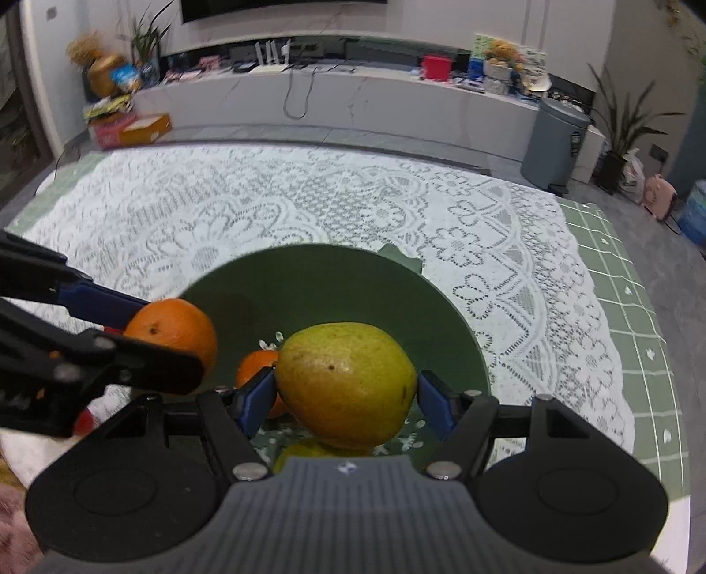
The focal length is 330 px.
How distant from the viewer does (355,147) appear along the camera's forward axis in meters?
1.42

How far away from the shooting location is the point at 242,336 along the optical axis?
23.9 cm

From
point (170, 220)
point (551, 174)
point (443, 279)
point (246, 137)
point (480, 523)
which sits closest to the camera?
point (480, 523)

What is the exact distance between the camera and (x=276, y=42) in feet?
4.65

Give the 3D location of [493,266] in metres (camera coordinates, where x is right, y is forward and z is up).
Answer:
(0.158, 0.333, 0.033)

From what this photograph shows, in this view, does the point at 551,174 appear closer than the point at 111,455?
No

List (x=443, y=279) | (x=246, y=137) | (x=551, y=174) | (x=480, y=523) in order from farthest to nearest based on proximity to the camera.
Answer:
(x=246, y=137)
(x=551, y=174)
(x=443, y=279)
(x=480, y=523)

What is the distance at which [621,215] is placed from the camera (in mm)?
1219

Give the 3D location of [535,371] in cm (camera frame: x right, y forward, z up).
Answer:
(16.3, 24.9, -6.5)

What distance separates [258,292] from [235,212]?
19.9 cm

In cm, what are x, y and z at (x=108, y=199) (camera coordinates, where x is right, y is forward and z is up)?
(-40.0, 42.9, 16.3)

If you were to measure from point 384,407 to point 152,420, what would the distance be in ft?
0.28

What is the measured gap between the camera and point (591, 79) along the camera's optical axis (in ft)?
3.68

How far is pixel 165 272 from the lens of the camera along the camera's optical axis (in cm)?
31.9

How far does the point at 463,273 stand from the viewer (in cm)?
32.4

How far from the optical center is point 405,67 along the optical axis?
1.46m

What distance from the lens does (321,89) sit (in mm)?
1409

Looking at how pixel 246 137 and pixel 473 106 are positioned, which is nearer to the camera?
pixel 473 106

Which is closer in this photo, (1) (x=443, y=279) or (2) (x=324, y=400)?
(2) (x=324, y=400)

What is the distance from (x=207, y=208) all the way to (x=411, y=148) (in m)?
1.29

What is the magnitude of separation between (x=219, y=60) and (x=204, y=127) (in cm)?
47.6

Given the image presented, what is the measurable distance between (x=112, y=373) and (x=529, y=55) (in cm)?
193.0

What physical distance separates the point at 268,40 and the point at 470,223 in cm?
178.8
